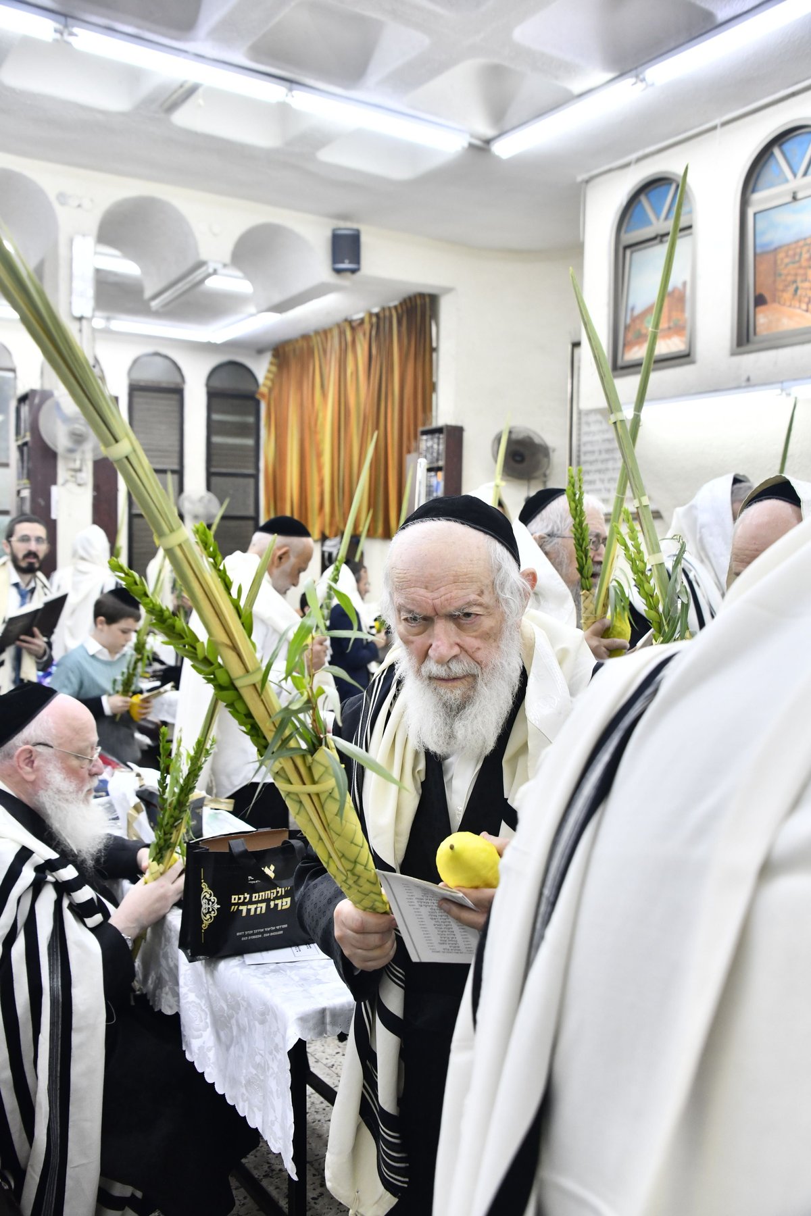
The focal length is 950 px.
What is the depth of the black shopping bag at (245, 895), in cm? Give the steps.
Opposite edges: (242, 831), (242, 955)
Real span: about 27.5 cm
Span in the image = 955 - 831 = 124 px
Depth = focal length * real span / span in the image = 950 * 27.5 / 124 = 210.7 cm
